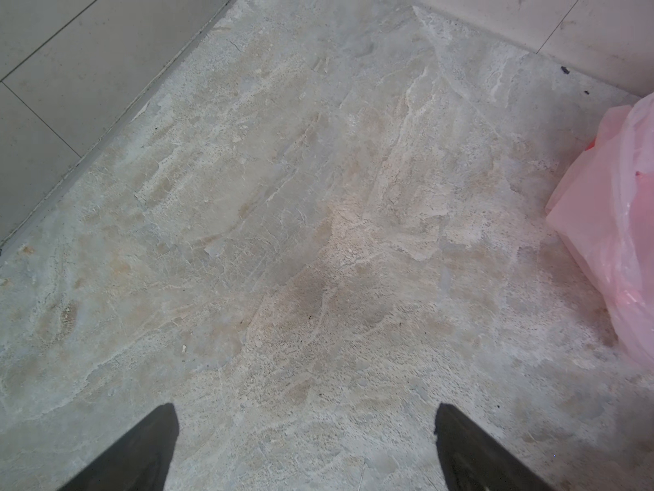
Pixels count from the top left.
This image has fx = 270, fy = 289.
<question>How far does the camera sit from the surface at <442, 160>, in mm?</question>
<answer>Approximately 286 mm.</answer>
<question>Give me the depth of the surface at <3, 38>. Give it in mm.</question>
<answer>That's 205 mm.</answer>
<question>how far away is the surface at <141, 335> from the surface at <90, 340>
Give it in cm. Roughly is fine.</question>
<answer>About 4 cm.</answer>
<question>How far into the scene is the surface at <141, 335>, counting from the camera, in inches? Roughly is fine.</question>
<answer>It's 8 in away.</answer>
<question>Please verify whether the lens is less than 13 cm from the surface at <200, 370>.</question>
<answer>No</answer>
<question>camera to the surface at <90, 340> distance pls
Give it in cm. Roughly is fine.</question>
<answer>I'd estimate 19 cm.</answer>
